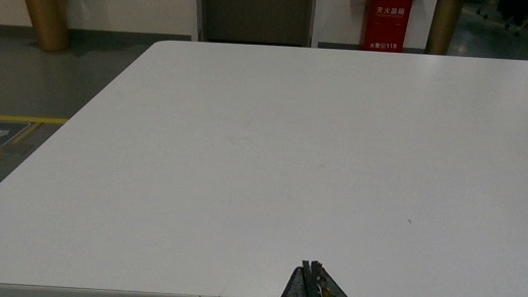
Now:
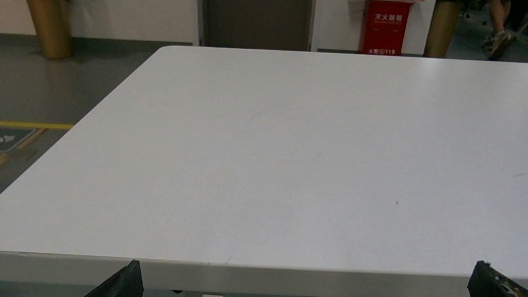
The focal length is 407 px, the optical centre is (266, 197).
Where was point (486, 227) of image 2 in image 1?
[509, 250]
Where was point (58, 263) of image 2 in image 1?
[30, 295]
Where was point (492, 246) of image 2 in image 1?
[518, 274]
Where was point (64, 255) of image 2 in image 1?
[37, 286]
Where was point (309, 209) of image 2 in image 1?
[313, 228]
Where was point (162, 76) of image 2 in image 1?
[156, 74]
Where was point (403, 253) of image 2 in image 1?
[419, 283]
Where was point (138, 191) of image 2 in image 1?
[124, 207]
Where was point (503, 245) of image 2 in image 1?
out of view
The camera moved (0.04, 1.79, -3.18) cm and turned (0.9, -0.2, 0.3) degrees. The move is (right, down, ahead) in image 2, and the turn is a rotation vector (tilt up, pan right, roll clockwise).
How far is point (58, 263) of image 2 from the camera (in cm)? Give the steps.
Match in image 1: (30, 295)
Lens distortion: small
With the camera's turn undone = (30, 295) rotated by (-0.9, 0.2, -0.3) degrees = (32, 303)
Disparity in y = 303 - 263 = 40 px
Pixels from centre = 303 - 197 = 106 px
Depth = (focal length × move down - pixels from centre × move ahead) / disparity = (407 × 1.79 - 106 × (-3.18)) / 40 = (728.53 - (-337.08)) / 40 = 1065.61 / 40 = 26.6 cm
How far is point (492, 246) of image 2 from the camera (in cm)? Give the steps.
Match in image 1: (518, 274)
Lens distortion: small
With the camera's turn undone = (518, 274) rotated by (-0.9, 0.2, -0.3) degrees = (521, 279)
Disparity in y = 279 - 246 = 33 px
Pixels from centre = 279 - 197 = 82 px
Depth = (focal length × move down - pixels from centre × move ahead) / disparity = (407 × 1.79 - 82 × (-3.18)) / 33 = (728.53 - (-260.76)) / 33 = 989.29 / 33 = 30.0 cm
